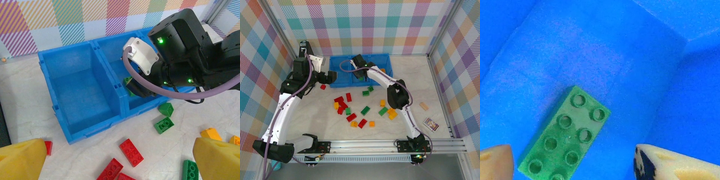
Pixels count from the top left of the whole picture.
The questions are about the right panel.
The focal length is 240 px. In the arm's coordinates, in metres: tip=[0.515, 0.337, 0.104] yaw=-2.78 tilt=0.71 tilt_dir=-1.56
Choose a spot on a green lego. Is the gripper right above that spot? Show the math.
Green lego: pixel (565, 140)
Going straight down, the gripper lands at: (548, 142)
Gap right in the image ≈ 0.011 m
Gap up in the image ≈ 0.001 m
Image right, in the arm's axes = (cos(yaw), sin(yaw)) = (cos(-2.78), sin(-2.78)) = (-0.935, -0.354)
Image up, in the arm's axes = (-sin(yaw), cos(yaw)) = (0.354, -0.935)
Move = gap right * image right + gap up * image up = 0.011 * (-0.935, -0.354) + 0.001 * (0.354, -0.935) = (-0.010, -0.005) m
Target = tip + move = (0.515, 0.337) + (-0.010, -0.005) = (0.505, 0.332) m
Distance to move = sqrt((-0.010)^2 + (-0.005)^2) = 0.011 m
Lined up (within 0.02 m)? 0.011 < 0.02, so yes
